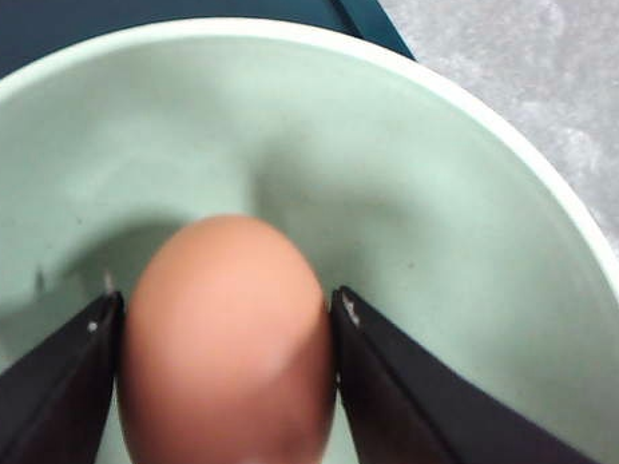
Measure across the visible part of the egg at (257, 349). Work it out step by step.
True span ≈ 3.9 cm
Edge pixels: (120, 349), (332, 349)
Span in the image = 332 − 120 = 212 px
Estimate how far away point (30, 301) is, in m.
0.130
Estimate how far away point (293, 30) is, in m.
0.105
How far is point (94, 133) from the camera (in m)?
0.117
